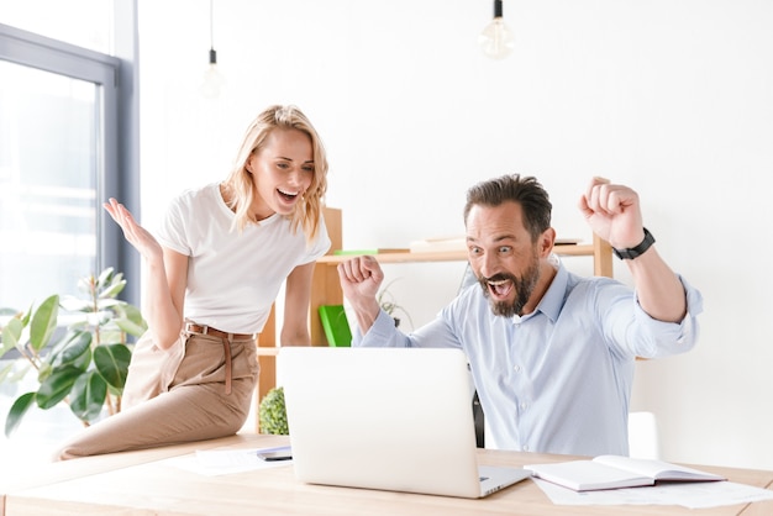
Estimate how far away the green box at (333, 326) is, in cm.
354.1
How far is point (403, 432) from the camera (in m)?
1.445
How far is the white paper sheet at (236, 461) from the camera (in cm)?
179.8
